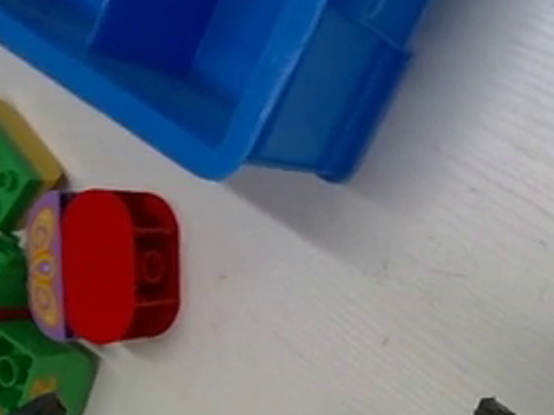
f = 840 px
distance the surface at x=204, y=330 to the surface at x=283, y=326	1.5 inches
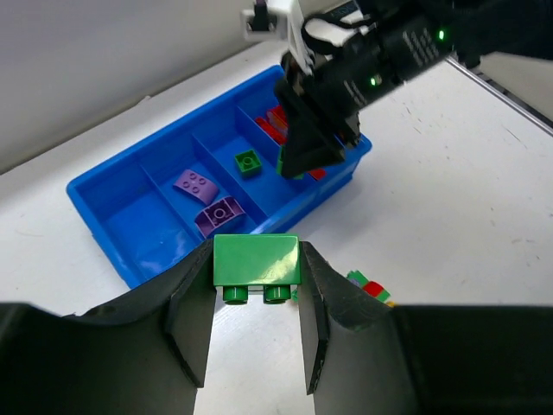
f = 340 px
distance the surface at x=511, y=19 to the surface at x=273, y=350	15.1 inches
